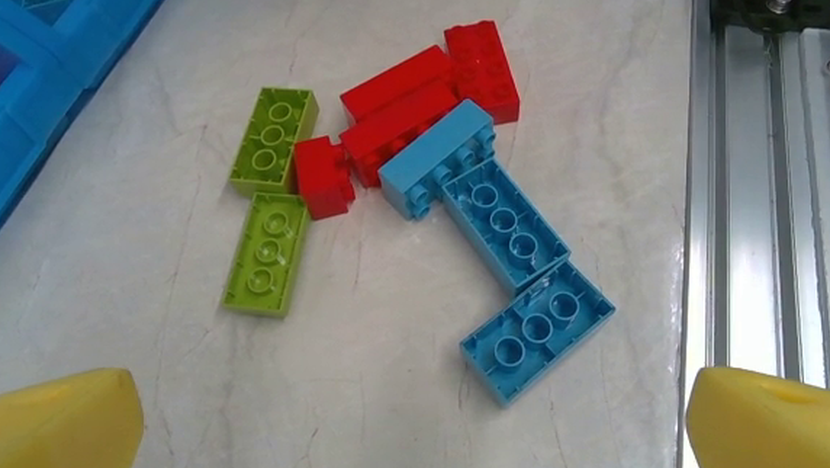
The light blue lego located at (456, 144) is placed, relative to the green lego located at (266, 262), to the right in this shot.
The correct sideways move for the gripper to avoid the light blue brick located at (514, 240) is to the left.
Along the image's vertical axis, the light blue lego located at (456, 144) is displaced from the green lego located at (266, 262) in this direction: up.
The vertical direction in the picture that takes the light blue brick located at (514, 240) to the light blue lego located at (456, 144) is up.
